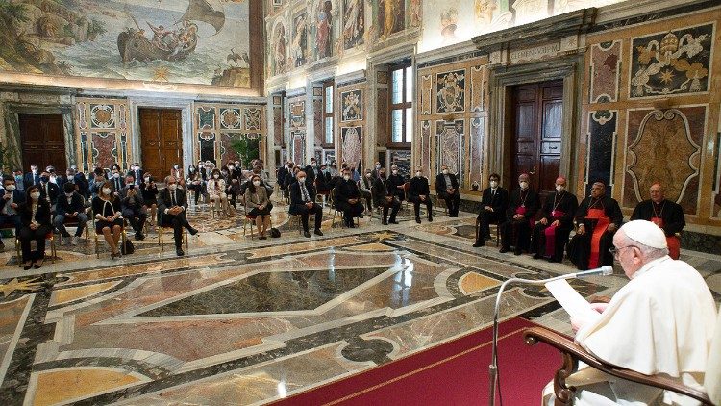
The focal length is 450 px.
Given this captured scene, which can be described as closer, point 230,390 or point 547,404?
point 547,404

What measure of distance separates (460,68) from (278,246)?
6.43m

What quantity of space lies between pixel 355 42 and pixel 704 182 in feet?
36.2

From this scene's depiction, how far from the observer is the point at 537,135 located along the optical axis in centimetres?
989

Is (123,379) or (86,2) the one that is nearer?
(123,379)

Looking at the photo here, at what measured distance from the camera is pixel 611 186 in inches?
324

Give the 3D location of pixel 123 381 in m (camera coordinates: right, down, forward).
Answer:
(-1.84, 1.39, 3.51)

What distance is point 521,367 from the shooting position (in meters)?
3.49

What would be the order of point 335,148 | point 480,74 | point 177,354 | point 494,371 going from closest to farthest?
point 494,371
point 177,354
point 480,74
point 335,148

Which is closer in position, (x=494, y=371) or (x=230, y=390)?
(x=494, y=371)

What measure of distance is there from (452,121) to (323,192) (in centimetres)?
387

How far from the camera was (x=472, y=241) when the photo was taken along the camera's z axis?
8352 mm

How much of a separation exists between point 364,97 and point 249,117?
8385 mm

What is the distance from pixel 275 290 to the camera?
18.8 ft

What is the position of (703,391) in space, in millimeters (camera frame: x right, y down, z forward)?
(1319, 723, 1739)

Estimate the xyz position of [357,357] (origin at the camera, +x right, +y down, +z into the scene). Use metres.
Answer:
(-0.03, 1.31, 3.85)

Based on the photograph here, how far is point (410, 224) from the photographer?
33.3 feet

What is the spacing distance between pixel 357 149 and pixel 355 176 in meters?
2.15

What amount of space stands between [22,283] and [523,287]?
21.9 feet

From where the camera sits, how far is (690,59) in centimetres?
701

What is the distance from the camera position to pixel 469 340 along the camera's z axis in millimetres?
4102

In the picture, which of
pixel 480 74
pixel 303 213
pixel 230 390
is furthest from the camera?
pixel 480 74

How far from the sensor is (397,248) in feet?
26.0
